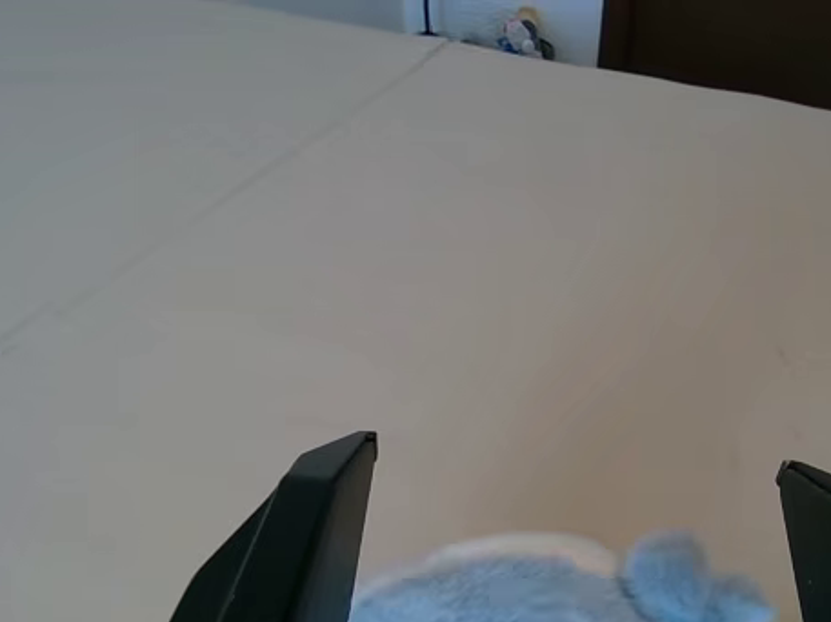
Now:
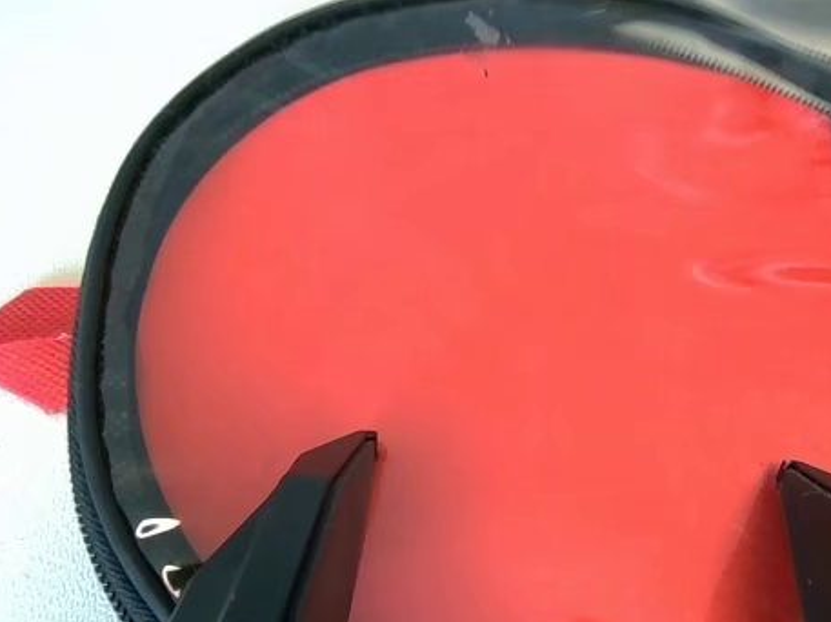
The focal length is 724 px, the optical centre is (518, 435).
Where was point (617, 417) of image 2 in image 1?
out of view
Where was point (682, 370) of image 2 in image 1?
out of view
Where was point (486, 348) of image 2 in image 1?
out of view
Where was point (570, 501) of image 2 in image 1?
out of view
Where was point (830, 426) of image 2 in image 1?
out of view
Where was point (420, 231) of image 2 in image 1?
out of view
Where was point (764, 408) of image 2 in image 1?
out of view
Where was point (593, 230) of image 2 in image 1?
out of view
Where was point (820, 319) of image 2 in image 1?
out of view
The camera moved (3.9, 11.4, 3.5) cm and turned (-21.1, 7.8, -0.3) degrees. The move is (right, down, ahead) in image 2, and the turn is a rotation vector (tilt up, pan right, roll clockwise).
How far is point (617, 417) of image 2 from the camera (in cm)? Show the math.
In image 1: out of view, so can't triangulate
Depth ≈ 14.2 cm
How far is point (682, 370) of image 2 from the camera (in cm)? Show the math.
In image 1: out of view, so can't triangulate
Depth ≈ 14.8 cm
